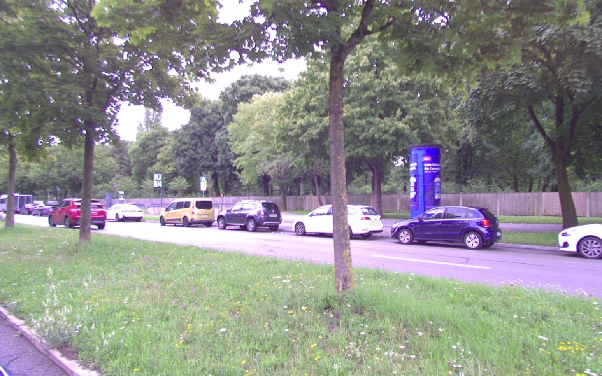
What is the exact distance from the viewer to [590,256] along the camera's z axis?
10621 mm

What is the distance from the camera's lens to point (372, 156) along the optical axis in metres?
22.1

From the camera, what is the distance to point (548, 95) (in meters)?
12.4

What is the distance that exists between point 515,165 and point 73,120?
51602mm

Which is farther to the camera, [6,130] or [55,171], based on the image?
[55,171]

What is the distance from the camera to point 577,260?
10094 mm

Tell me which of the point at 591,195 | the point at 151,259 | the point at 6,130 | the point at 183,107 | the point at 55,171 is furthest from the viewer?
the point at 55,171

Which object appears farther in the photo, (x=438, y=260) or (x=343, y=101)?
(x=438, y=260)

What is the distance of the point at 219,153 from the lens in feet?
208

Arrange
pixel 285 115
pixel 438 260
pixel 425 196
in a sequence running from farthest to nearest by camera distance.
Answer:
pixel 285 115, pixel 425 196, pixel 438 260

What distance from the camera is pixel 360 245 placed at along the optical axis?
13911mm

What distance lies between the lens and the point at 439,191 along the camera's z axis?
56.7ft

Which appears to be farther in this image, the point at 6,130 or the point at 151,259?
the point at 6,130

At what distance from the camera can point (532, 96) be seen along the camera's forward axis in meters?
12.9

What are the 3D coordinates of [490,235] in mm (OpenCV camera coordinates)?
(6189, 1502, 12393)

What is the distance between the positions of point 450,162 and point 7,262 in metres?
34.9

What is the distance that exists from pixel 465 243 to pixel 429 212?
5.49ft

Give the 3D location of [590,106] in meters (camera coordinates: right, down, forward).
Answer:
(10.84, -2.96, 14.03)

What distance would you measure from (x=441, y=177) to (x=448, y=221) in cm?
482

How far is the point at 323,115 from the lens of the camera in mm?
25624

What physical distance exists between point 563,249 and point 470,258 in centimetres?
346

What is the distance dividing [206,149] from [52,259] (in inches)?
2230

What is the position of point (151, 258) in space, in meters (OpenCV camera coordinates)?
(-3.38, 1.57, 8.99)
